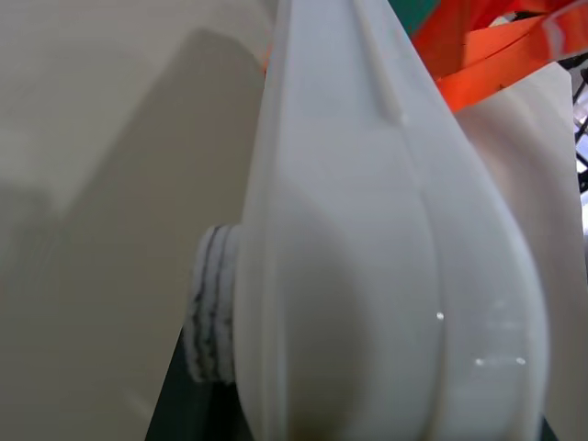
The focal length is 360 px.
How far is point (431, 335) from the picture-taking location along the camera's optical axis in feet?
0.220

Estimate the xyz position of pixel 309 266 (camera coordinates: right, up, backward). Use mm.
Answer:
(3, -9, -71)

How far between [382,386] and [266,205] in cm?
4.1

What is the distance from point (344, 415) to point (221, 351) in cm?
2.6

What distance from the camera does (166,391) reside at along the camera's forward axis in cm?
6.8

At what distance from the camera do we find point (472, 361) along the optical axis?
6.5 centimetres

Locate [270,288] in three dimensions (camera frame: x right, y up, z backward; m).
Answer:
(-0.004, -0.013, -0.070)

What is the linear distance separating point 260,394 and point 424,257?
0.041m

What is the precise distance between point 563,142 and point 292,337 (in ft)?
1.664

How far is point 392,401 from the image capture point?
0.067 meters

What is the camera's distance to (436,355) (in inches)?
2.61

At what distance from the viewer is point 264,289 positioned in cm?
7.0

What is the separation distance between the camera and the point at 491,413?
0.061m

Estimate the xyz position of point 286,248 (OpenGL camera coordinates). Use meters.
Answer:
(-0.001, -0.005, -0.072)

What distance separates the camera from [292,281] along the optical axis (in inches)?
2.76

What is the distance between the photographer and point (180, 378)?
7.0 centimetres

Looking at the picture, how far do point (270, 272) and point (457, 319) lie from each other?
0.119 ft

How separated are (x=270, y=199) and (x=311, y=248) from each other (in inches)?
0.52
